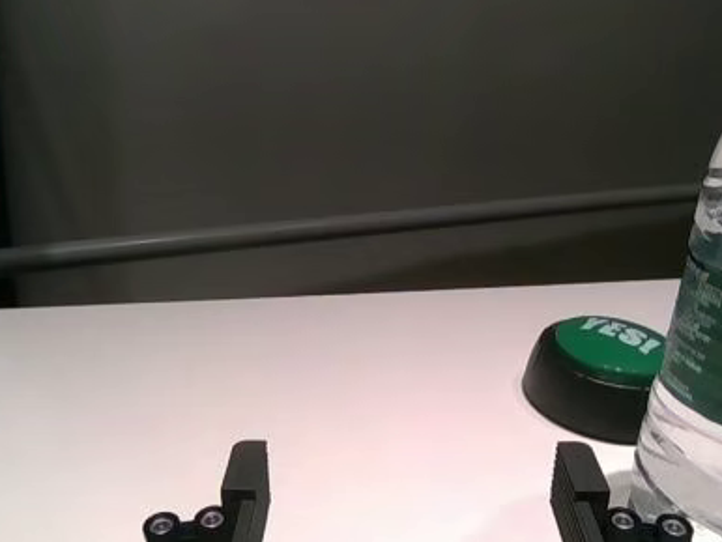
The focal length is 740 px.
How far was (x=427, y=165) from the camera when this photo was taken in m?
1.02

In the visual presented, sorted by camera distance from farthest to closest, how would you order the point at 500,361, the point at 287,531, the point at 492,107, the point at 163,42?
the point at 492,107, the point at 163,42, the point at 500,361, the point at 287,531

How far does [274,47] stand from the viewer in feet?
2.88

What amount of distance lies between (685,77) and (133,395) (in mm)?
1021

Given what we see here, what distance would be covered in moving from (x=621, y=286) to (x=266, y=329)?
0.27 m

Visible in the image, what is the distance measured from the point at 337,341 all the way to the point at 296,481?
0.437 ft

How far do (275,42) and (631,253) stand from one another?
0.69 m

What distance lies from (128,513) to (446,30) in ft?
2.60

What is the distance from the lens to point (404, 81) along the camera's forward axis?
956mm

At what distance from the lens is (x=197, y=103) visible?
87.5 centimetres

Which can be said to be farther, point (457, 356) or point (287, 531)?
point (457, 356)

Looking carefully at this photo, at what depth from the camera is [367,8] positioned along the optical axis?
2.950ft

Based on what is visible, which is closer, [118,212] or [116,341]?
[116,341]

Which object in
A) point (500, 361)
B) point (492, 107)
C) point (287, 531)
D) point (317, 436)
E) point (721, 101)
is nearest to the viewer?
point (287, 531)

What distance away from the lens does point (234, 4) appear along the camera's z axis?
84.2cm

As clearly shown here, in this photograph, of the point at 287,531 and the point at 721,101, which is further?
the point at 721,101

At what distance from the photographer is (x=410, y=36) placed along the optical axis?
3.066 feet

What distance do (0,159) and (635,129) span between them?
886mm

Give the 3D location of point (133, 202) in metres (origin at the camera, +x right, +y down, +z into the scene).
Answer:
(-0.277, -0.083, 0.897)

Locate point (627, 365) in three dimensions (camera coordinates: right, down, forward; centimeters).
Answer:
(13.2, 4.7, 36.0)

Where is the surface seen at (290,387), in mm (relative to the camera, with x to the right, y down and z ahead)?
(-38, 63, 397)

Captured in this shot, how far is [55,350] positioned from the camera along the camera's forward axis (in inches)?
16.60

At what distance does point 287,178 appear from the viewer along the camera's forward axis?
954 mm
